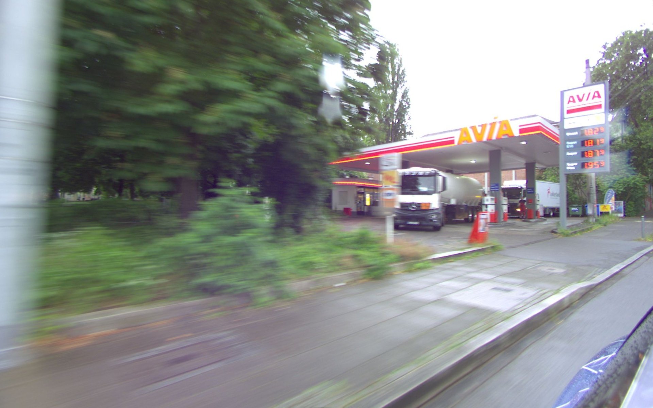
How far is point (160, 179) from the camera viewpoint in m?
5.96

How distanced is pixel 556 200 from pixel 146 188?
40.3m

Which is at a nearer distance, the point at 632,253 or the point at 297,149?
the point at 297,149

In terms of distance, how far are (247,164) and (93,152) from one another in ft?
16.7

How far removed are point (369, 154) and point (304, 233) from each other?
16.9 m

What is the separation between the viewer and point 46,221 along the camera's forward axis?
7632 mm

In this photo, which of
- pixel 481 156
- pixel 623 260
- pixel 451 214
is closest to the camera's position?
pixel 623 260

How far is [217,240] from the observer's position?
4.48m

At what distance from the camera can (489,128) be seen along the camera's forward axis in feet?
61.2

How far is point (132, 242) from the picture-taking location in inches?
241

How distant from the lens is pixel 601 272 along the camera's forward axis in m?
7.06

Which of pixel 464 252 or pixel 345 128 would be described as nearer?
pixel 464 252

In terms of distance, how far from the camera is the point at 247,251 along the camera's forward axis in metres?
6.79

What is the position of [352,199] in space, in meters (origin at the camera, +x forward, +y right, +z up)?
(31.53, 2.83, 0.06)

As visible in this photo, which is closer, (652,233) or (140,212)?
(140,212)

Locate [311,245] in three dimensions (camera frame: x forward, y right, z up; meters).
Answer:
(7.25, -0.24, -0.95)

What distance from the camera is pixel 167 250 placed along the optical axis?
433cm

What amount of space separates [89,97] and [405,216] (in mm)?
13603

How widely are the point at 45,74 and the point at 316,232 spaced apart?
5.52 meters

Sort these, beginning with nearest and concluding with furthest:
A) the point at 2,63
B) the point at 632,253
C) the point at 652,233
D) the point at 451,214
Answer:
the point at 2,63 → the point at 632,253 → the point at 652,233 → the point at 451,214

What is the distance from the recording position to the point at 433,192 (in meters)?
16.0

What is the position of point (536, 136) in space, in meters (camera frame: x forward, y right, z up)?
(18.85, 12.00, 3.41)

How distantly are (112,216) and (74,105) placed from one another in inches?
190
